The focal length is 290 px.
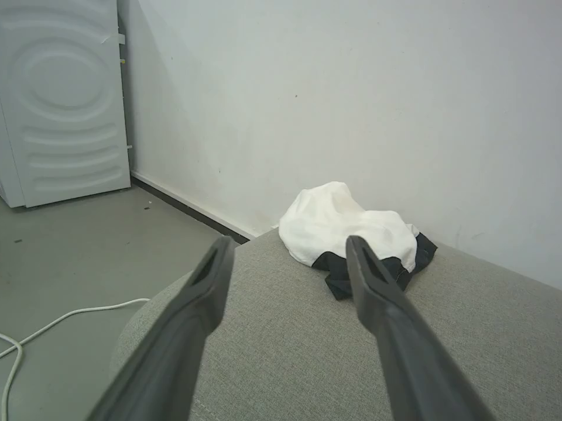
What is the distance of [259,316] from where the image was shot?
1.114ft

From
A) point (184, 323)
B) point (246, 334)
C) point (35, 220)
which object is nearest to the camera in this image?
point (184, 323)

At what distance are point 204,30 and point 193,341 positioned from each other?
1.093 meters

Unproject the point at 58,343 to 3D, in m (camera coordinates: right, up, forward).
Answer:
(-0.536, -0.321, 0.721)

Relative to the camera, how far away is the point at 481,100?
54.9 centimetres

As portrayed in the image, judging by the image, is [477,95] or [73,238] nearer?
[477,95]

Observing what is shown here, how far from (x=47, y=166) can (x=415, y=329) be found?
148.5 centimetres

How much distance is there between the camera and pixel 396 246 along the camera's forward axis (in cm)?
36.3

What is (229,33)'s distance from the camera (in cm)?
88.2

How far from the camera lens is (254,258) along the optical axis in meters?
0.448

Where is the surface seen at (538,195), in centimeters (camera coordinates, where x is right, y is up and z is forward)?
(51.1, 3.0, 53.2)

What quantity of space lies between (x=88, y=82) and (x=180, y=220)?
0.657 meters

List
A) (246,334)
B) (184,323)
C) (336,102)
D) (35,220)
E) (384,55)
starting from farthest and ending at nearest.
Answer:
(35,220)
(336,102)
(384,55)
(246,334)
(184,323)

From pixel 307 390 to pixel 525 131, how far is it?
60.5cm

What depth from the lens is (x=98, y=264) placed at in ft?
3.314

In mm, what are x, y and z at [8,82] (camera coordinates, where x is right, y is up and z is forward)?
(-926, 435, 989)

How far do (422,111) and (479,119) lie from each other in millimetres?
117

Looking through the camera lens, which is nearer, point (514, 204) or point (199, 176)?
point (514, 204)

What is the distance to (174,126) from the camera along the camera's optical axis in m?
1.195

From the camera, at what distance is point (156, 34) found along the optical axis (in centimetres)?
109.3

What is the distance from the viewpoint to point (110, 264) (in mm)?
1017

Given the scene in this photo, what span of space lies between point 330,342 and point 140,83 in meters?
1.337
